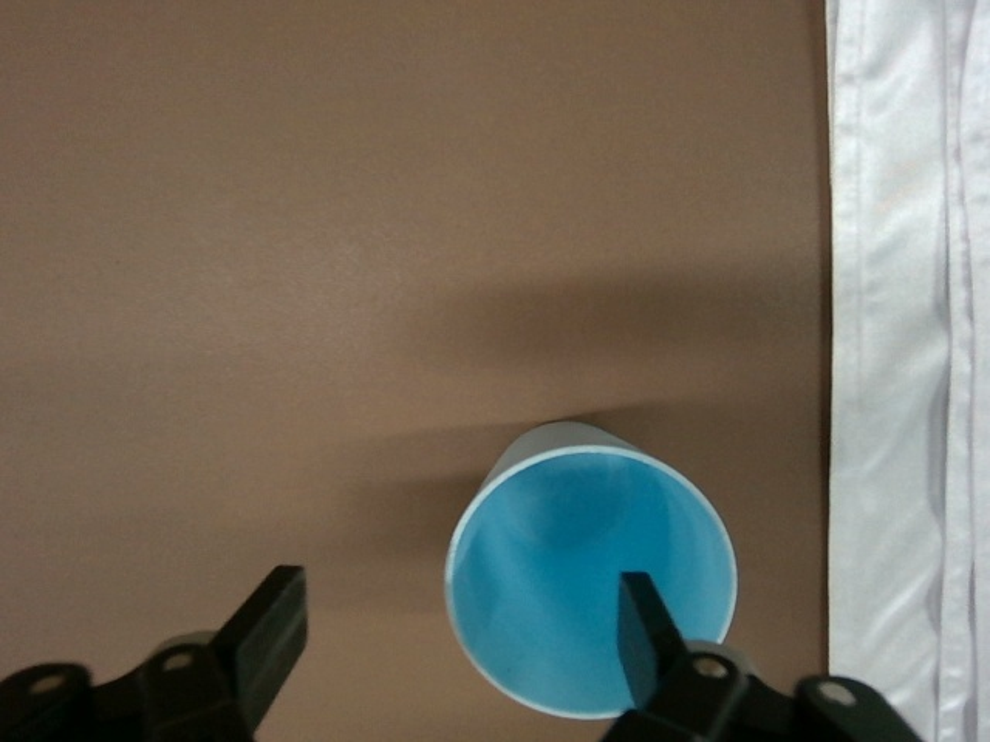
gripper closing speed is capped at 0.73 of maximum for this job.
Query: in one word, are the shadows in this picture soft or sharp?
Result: soft
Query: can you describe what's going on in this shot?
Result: a paper-style cup with a white outside and a blue inside is on a plain brown surface, with its open end facing the camera. two black gripper fingers come in from the bottom, and the right one overlaps the cup. a strip of shiny white fabric runs down the right side.
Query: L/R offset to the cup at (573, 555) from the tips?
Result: Right 3.9cm
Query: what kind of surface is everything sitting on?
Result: a plain, smooth brown surface
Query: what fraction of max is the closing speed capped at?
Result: the closing speed is capped at 0.73 of maximum.
